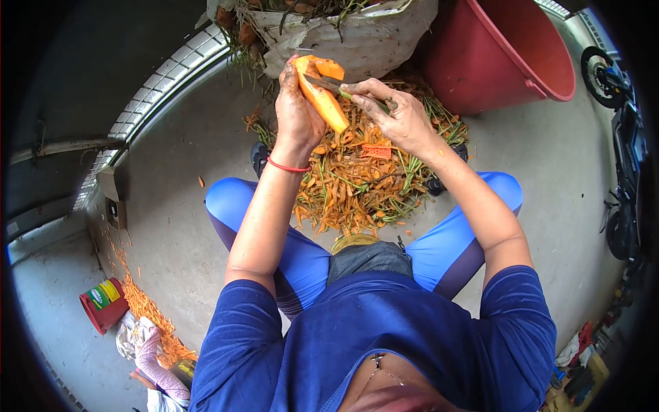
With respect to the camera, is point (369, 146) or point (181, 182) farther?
point (181, 182)

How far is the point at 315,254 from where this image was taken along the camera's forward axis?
0.450 meters

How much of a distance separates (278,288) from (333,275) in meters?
0.127

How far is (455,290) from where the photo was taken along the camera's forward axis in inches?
15.38

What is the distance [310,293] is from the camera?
16.41 inches

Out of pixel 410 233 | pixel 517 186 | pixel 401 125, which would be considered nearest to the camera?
pixel 401 125

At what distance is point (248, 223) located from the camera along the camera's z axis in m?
0.287

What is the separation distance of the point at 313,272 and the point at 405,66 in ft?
2.509

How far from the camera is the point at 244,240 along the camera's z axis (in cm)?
28.5

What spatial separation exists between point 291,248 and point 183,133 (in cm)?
89.7

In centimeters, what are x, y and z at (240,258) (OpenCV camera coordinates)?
(-13.3, 7.5, 28.5)

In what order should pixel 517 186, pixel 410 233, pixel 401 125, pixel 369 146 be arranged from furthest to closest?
pixel 410 233, pixel 369 146, pixel 517 186, pixel 401 125

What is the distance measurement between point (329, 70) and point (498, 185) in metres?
0.352

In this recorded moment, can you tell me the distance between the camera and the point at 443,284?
15.10 inches

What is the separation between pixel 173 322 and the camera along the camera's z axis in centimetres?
106.0

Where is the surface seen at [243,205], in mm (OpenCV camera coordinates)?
(-144, -2, 325)

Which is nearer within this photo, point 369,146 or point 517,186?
point 517,186

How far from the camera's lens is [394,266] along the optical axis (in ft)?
1.393

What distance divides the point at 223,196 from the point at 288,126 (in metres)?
0.173

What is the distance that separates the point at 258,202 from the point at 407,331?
25.1cm

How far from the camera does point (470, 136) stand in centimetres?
72.1

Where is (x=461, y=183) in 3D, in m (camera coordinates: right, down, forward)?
(0.185, -0.033, 0.255)
